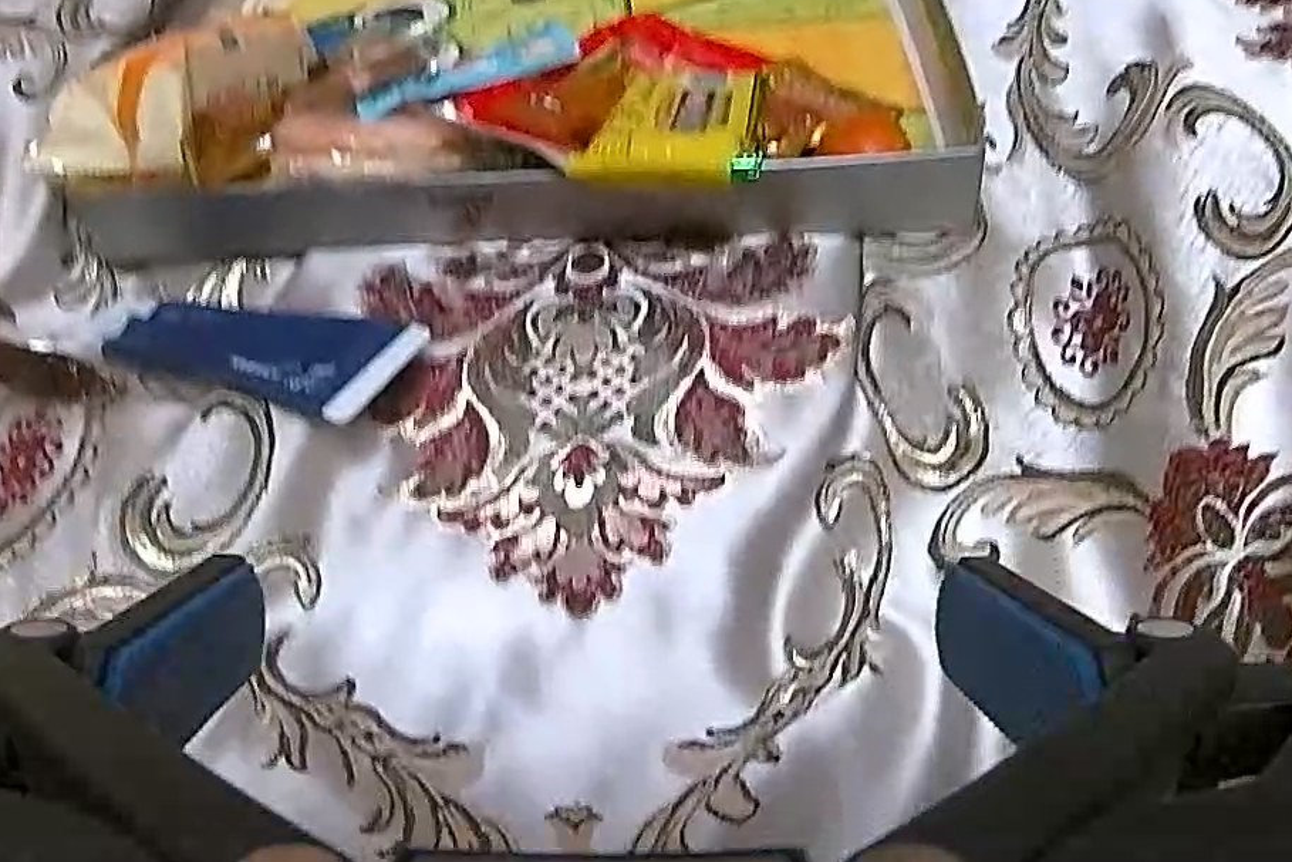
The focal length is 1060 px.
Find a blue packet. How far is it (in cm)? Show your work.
Pixel: (546, 44)
Edge pixels: (357, 105), (577, 38)
Size in the image = √((577 - 357)² + (105 - 38)²) = 230 px
True size ≈ 9.1 cm
Depth = focal length · true size / size in the image = 1060 · 9.1 / 230 = 41.9 cm
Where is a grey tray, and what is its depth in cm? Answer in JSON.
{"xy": [917, 192], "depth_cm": 35.1}
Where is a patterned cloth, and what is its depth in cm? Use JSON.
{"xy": [1265, 353], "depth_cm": 26.2}
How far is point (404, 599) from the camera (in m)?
0.30
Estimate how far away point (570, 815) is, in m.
0.24
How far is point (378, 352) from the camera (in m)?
0.32
